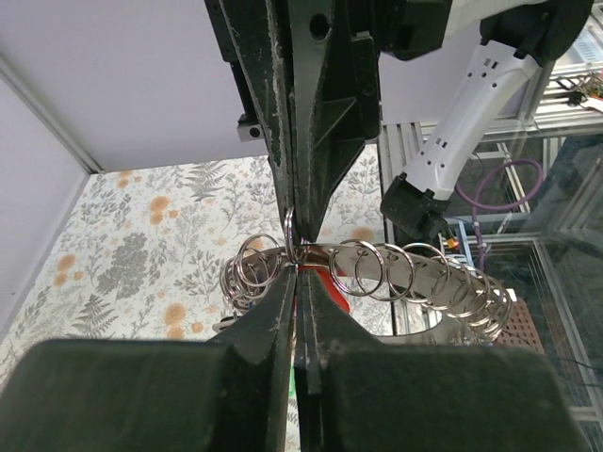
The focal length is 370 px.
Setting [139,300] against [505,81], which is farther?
[139,300]

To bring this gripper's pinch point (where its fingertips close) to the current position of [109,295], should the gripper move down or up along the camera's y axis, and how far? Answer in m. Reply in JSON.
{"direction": "down", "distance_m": 0.102}

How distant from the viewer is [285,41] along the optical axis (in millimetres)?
143

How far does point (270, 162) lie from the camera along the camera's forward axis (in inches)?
5.46

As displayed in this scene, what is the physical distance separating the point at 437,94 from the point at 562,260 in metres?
0.54

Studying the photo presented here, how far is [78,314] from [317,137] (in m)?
0.70

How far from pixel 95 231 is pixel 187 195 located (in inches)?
8.34

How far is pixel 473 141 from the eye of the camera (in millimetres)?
464

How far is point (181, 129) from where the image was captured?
0.85m

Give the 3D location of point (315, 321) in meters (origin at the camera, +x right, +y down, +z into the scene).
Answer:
(0.003, 0.022, 0.089)

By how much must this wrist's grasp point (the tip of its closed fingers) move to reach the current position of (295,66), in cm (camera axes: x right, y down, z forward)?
(0.1, -8.1, -1.2)

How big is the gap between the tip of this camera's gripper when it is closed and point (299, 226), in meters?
0.03

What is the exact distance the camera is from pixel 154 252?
72.3 cm

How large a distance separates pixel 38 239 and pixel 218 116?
0.48 meters

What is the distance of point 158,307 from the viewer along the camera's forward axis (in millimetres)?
647

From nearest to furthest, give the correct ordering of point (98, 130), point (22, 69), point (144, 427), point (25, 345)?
1. point (144, 427)
2. point (25, 345)
3. point (22, 69)
4. point (98, 130)

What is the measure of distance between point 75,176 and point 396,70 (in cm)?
79.5

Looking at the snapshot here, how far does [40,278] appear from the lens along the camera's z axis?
740 millimetres

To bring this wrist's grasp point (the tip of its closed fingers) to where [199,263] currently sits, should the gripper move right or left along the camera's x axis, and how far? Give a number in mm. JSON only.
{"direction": "left", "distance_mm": 192}

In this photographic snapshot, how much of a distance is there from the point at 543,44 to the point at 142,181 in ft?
2.61

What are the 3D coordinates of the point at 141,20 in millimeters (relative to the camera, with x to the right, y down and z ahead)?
(-291, -379, 651)

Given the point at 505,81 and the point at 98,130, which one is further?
the point at 98,130

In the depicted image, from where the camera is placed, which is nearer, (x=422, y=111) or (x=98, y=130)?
(x=422, y=111)

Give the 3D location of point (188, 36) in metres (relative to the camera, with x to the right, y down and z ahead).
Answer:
(-0.212, -0.361, 0.671)

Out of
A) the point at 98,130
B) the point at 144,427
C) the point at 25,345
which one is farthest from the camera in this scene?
the point at 98,130

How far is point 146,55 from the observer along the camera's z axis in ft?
2.31

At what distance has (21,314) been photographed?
69.5 centimetres
